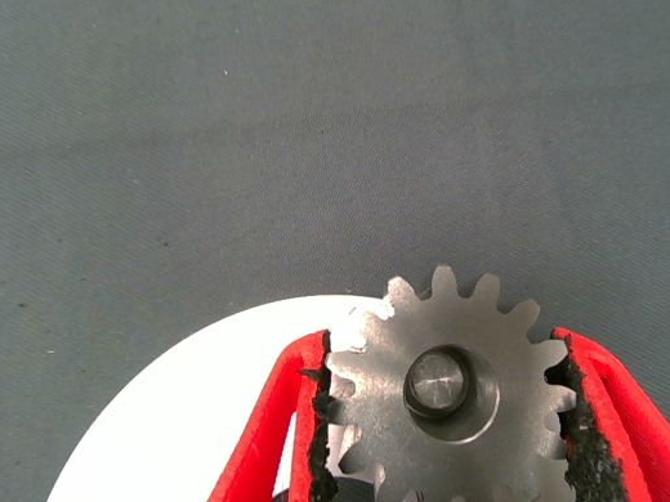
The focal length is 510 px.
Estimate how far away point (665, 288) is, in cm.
14.7
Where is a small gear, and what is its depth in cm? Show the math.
Position in the image: (449, 407)
Edge pixels: (334, 409), (566, 387)
Size in the image = sqrt((566 - 334)^2 + (409 - 387)^2) = 233 px
Actual size ≈ 3.7 cm
Distance from the camera = focal length * actual size / size in the image = 510 * 3.7 / 233 = 8.1 cm
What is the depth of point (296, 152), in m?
0.146
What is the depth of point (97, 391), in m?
0.128
